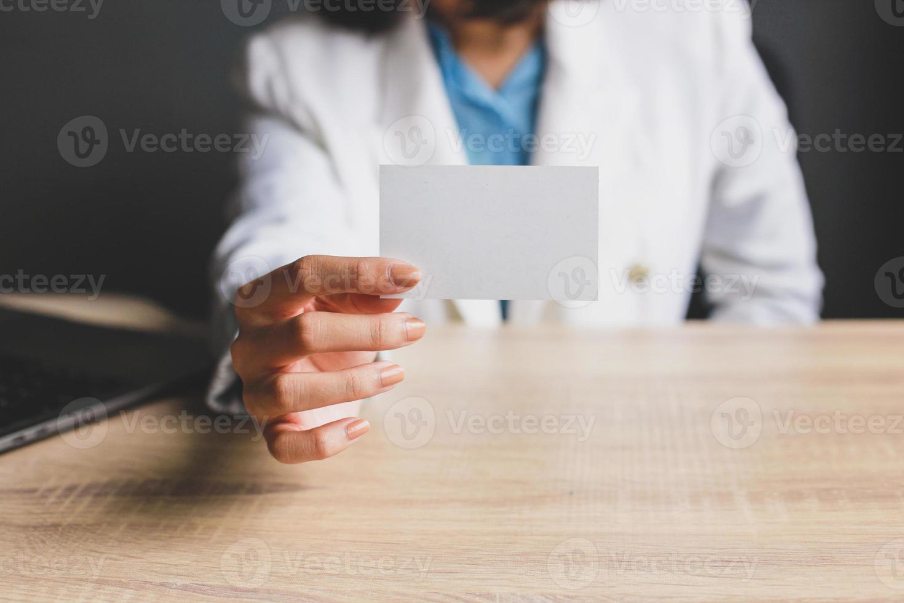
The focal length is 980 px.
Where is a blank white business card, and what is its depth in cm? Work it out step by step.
Pixel: (494, 231)
Endpoints: (380, 218), (596, 242)
Span in the image = sqrt((596 - 380)^2 + (242 - 218)^2) = 217 px
Real span: about 9.0 cm
Depth = focal length * real span / span in the image = 980 * 9.0 / 217 = 40.6 cm
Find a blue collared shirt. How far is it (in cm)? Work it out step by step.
Pixel: (492, 107)
Endpoints: (438, 25), (506, 318)
Span in the image = sqrt((506 - 438)^2 + (318 - 25)^2) = 301 px
Real span: about 26.7 cm
Depth = focal length * real span / span in the image = 980 * 26.7 / 301 = 86.9 cm
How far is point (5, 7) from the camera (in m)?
1.119
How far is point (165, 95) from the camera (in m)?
1.133
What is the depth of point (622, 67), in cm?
86.0
